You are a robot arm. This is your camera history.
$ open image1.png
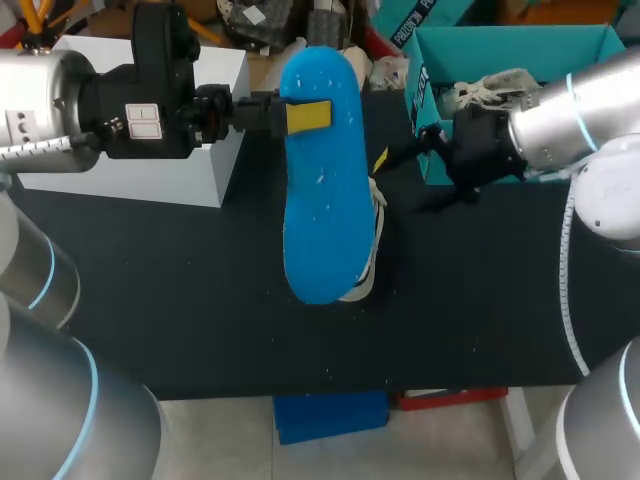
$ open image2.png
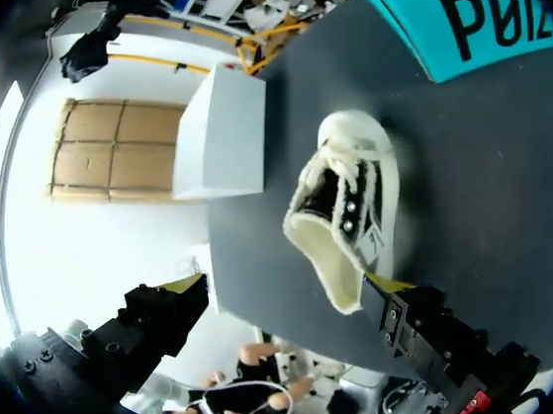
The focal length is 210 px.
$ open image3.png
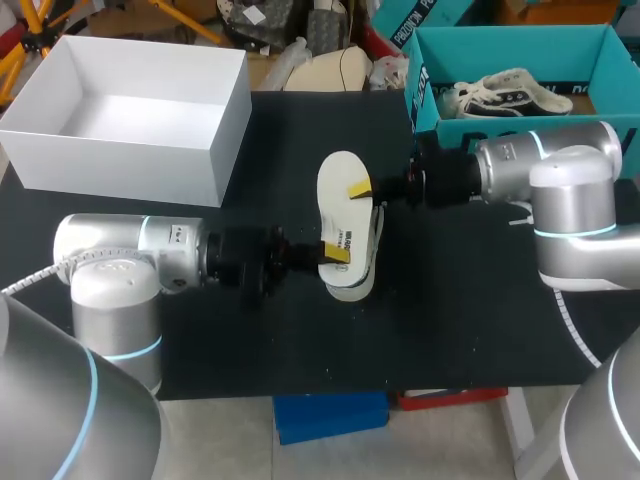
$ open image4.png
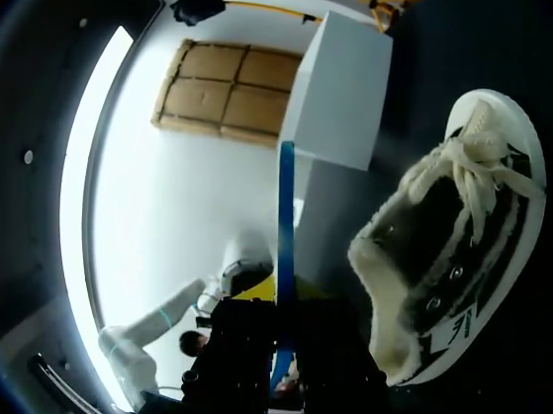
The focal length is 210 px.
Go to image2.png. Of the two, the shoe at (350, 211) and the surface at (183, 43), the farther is the surface at (183, 43).
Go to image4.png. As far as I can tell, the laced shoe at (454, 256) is 0.07 m from the camera.
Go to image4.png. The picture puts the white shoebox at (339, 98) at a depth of 0.30 m.
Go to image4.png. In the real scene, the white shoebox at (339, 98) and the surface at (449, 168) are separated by 0.27 m, point to point.
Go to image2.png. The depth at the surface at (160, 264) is 1.34 m.
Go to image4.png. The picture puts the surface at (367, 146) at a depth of 0.33 m.
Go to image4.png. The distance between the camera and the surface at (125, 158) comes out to 1.44 m.
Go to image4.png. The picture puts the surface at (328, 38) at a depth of 0.27 m.
